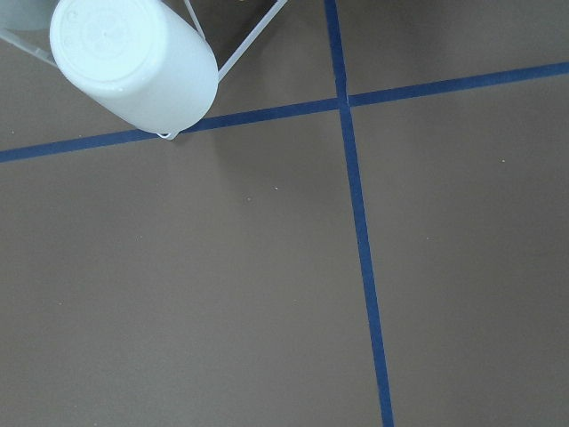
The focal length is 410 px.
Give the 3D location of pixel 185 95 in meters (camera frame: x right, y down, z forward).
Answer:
(-0.057, -0.069, 0.236)

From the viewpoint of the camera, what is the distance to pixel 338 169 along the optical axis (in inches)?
13.88

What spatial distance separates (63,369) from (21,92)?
0.816 ft

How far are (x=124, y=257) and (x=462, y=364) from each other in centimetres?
31.1

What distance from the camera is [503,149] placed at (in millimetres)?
346

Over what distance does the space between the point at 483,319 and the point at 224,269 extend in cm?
22.8

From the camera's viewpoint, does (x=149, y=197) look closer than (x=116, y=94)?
No

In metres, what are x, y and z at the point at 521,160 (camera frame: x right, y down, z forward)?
(0.198, -0.046, 0.346)

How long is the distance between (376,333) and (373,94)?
205 mm

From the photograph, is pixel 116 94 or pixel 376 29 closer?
pixel 116 94

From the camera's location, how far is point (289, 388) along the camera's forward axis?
1.207 ft

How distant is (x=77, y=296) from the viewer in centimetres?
36.9

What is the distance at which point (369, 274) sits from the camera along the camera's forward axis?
35.8cm

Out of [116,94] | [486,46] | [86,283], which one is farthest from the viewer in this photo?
[86,283]

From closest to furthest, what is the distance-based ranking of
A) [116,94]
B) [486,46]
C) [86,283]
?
[116,94]
[486,46]
[86,283]

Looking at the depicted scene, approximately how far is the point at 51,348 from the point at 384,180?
13.12 inches

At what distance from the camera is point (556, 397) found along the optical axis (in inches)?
14.15

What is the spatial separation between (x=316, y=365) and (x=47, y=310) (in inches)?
9.67

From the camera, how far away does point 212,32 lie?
1.140 ft

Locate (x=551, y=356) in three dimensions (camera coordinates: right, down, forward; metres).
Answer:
(0.231, 0.122, 0.357)

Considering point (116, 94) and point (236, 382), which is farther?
point (236, 382)

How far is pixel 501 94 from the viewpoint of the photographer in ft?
1.125

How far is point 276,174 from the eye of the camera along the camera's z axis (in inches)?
13.97
